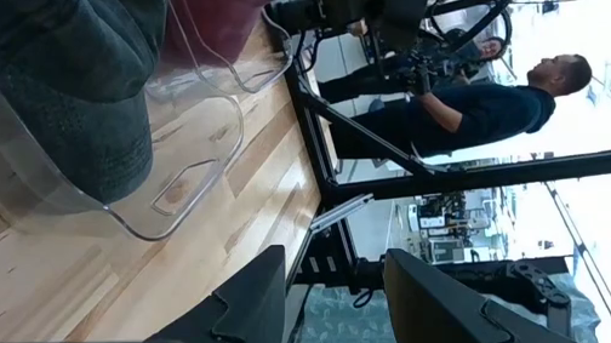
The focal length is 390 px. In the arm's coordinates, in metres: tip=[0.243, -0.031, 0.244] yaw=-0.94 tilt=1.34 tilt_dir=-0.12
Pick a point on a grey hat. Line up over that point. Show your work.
Grey hat: at (62, 34)
Spot straight below the gripper: left of the image
Offset right in the image ≈ -0.015 m (measured in the arm's xy plane; from this camera angle, the point appears right of the landing spot)
Offset up in the image ≈ 0.127 m
Image right, in the arm's axes = (cos(yaw), sin(yaw)) = (cos(-0.94), sin(-0.94)) = (0.590, -0.808)
Image up, in the arm's axes = (-sin(yaw), cos(yaw)) = (0.808, 0.590)
Move = offset right · image right + offset up · image up = -0.015 · (0.590, -0.808) + 0.127 · (0.808, 0.590) = (0.094, 0.087) m
New position = tip + move = (0.243, -0.031) + (0.094, 0.087) = (0.337, 0.056) m
Length of the move = √(0.094² + 0.087²) = 0.128 m
Already lined up (within 0.02 m)? 0.128 ≥ 0.02, so no
